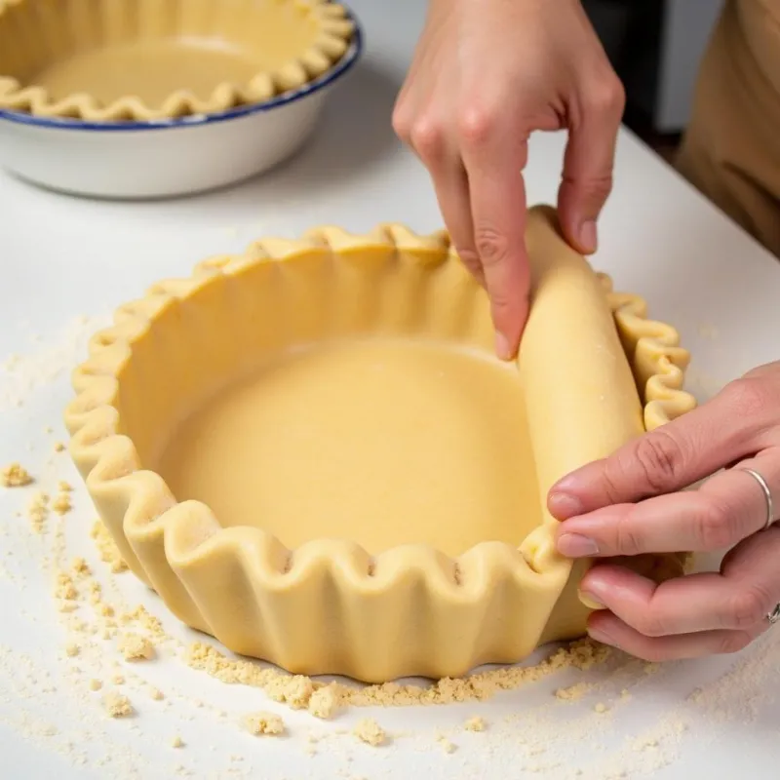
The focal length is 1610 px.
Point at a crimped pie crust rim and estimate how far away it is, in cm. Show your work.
Location: (314, 556)
Opposite edges: (70, 448), (694, 405)
Apparent size = √((694 − 70)² + (448 − 405)²) = 625 px
Actual size ≈ 24.0 cm
Depth = focal length × actual size / apparent size = 1610 × 24.0 / 625 = 61.8 cm
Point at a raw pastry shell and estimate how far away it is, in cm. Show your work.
Location: (343, 577)
Opposite edges: (99, 504), (694, 402)
Apparent size = √((694 − 99)² + (504 − 402)²) = 604 px
Actual size ≈ 22.7 cm
Depth = focal length × actual size / apparent size = 1610 × 22.7 / 604 = 60.5 cm
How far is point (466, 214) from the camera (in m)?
0.701
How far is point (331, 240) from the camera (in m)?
0.759
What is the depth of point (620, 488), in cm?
58.0
